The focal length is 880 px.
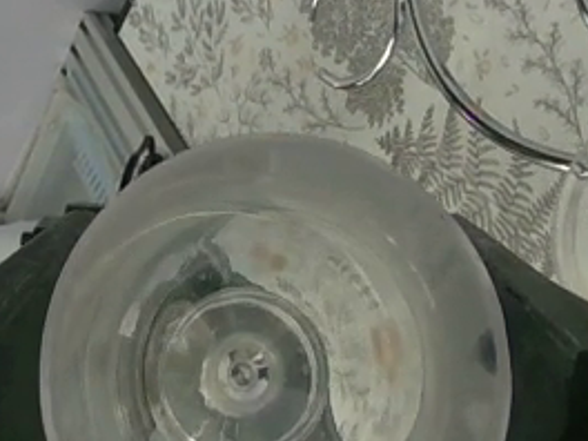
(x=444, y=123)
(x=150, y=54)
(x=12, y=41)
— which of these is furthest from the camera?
(x=12, y=41)

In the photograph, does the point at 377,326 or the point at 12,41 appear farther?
the point at 12,41

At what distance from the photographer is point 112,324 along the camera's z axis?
0.110m

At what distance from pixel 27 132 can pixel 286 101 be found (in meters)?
0.438

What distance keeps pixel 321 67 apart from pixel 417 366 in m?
0.552

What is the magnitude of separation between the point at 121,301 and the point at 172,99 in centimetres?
69.0

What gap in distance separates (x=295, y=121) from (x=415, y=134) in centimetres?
11.9

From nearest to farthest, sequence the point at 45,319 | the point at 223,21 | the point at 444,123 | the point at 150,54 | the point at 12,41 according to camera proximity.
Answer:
the point at 45,319 → the point at 444,123 → the point at 223,21 → the point at 150,54 → the point at 12,41

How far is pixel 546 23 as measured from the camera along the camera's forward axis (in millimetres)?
502

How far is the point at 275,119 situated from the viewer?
68.2cm

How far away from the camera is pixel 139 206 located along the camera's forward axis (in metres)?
0.110

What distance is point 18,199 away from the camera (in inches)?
40.20

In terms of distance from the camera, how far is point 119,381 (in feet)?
0.354

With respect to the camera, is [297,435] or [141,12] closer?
[297,435]

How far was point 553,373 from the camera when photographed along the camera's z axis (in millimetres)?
84

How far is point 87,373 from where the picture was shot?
107 mm

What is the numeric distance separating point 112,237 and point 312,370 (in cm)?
3.0

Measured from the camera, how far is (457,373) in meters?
0.104

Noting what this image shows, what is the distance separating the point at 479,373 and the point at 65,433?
0.160 ft

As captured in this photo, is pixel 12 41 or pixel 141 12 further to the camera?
pixel 12 41

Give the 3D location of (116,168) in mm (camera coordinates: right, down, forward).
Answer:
(-174, -52, 853)

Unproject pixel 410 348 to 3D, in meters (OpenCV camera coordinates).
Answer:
(0.014, 0.015, 0.106)

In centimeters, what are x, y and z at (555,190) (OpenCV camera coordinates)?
(14.9, -1.8, 50.4)
